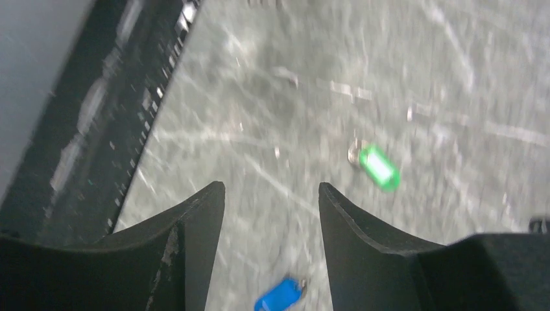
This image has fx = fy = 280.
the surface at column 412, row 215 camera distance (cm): 27
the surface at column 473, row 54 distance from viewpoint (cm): 30
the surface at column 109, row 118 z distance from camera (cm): 30
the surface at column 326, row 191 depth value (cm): 13
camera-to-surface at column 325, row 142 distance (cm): 29
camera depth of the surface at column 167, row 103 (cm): 30
